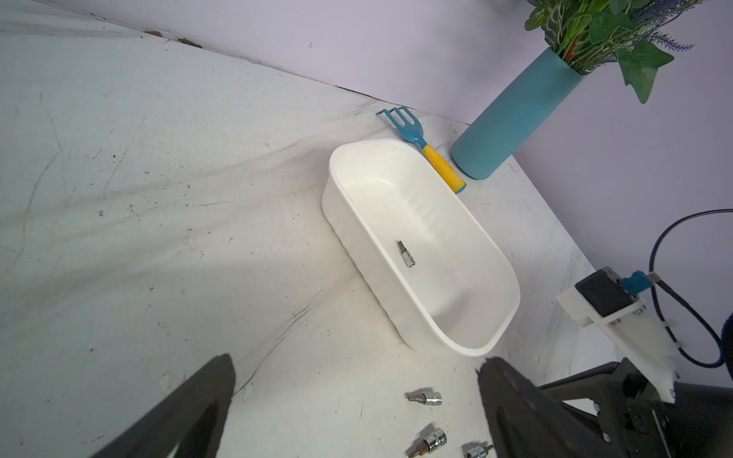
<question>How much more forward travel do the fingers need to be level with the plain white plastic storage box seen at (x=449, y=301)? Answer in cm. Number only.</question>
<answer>18.8</answer>
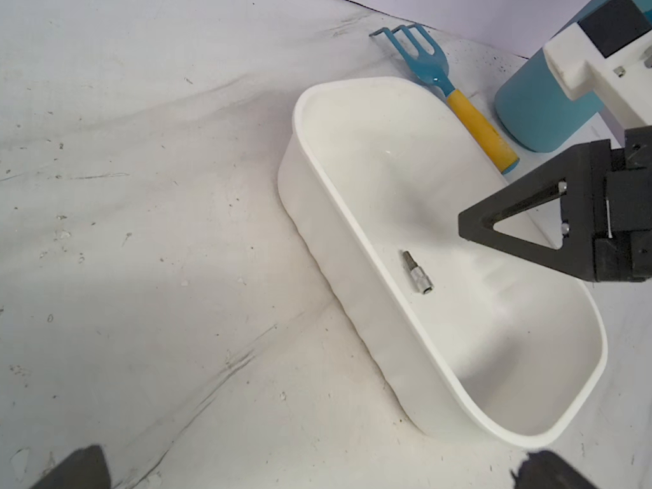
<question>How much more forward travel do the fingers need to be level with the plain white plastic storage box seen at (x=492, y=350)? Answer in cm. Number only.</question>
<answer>19.3</answer>
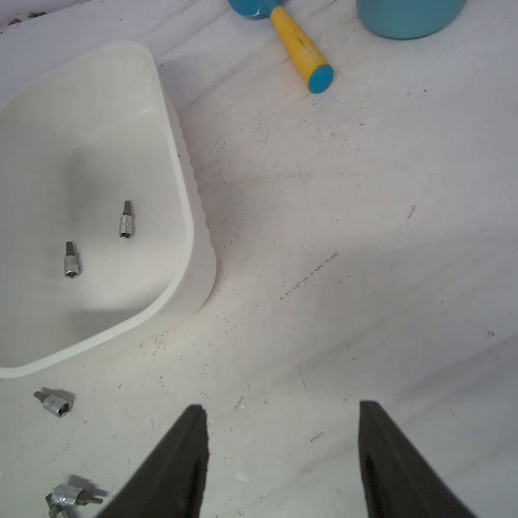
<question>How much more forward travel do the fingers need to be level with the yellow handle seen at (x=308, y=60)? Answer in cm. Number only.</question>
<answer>24.1</answer>
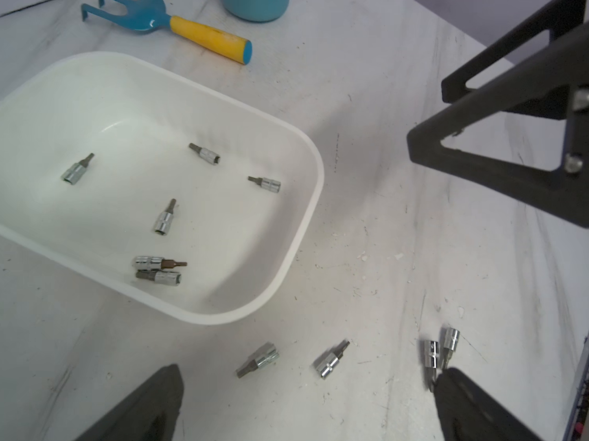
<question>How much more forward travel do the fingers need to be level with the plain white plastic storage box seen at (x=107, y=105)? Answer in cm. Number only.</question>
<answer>22.1</answer>
